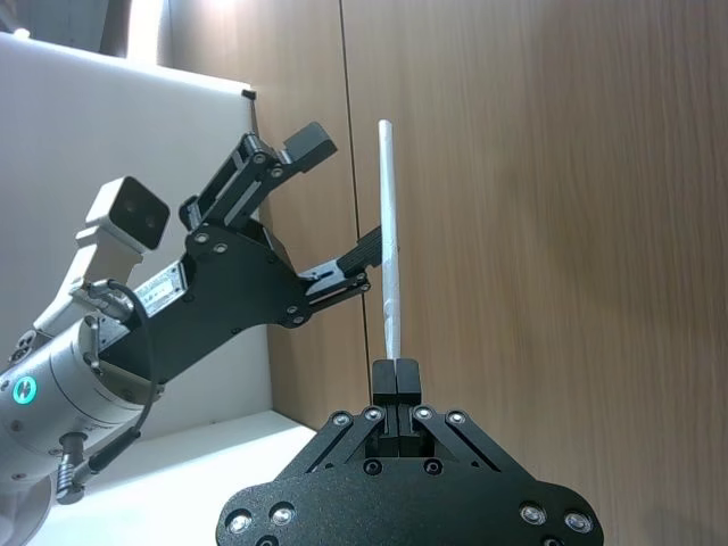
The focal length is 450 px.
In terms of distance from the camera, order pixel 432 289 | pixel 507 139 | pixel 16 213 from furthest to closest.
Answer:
pixel 16 213 > pixel 432 289 > pixel 507 139

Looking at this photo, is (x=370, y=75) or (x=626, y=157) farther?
(x=370, y=75)

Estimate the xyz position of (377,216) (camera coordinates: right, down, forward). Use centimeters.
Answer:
(1.8, -7.9, 64.4)

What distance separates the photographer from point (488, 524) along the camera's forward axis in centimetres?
9.8

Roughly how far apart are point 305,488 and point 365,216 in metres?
0.573

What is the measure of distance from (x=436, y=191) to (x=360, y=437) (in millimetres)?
443

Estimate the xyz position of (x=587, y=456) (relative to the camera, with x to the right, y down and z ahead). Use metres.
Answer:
(0.205, 0.170, 0.409)

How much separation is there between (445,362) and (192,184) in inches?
23.69

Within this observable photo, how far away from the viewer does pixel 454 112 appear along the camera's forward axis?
0.514 m

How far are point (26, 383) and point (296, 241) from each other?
2.022ft

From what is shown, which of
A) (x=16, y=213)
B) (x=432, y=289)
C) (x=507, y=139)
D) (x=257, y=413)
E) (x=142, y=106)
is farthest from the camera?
(x=257, y=413)

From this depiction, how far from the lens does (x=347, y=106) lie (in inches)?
26.76

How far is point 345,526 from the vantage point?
0.324ft

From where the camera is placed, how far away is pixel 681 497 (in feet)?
1.141

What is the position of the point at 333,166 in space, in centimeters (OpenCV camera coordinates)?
(-4.9, -17.0, 72.3)

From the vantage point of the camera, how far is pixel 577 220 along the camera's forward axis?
1.332 feet

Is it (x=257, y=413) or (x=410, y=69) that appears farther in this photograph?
(x=257, y=413)

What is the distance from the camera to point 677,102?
33.6 centimetres

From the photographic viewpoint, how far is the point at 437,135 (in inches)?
21.17

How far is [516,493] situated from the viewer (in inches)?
4.17

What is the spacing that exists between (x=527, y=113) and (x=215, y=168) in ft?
2.127

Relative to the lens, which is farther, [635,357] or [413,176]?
[413,176]

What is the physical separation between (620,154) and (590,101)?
0.182ft
